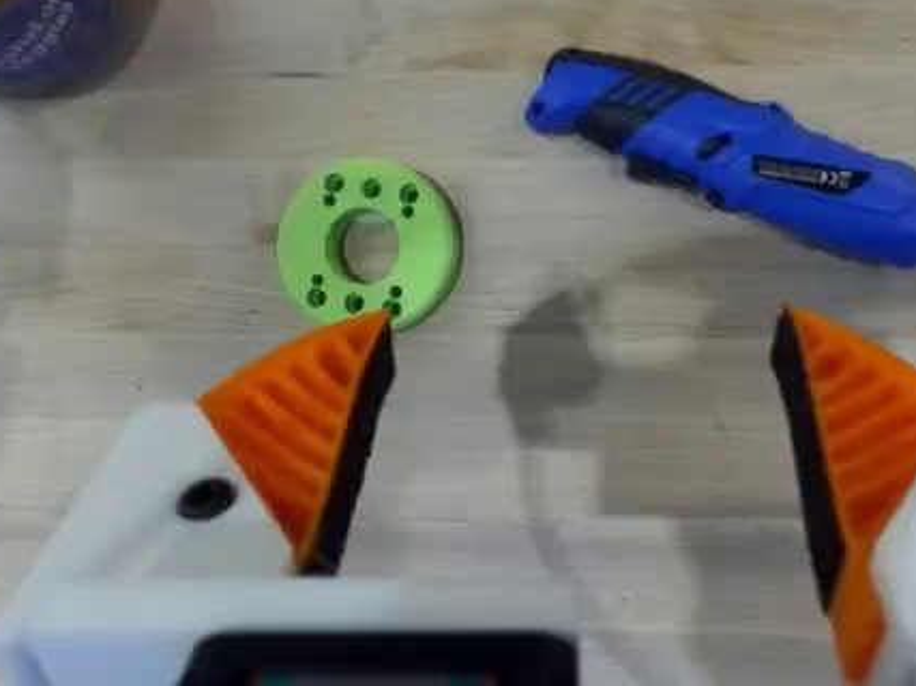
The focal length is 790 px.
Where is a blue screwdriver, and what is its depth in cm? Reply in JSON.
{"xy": [708, 142], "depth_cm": 35.3}
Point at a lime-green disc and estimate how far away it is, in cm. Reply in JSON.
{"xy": [361, 189], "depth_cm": 38.7}
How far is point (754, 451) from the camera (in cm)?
38.7
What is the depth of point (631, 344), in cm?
39.4
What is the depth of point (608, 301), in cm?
39.6
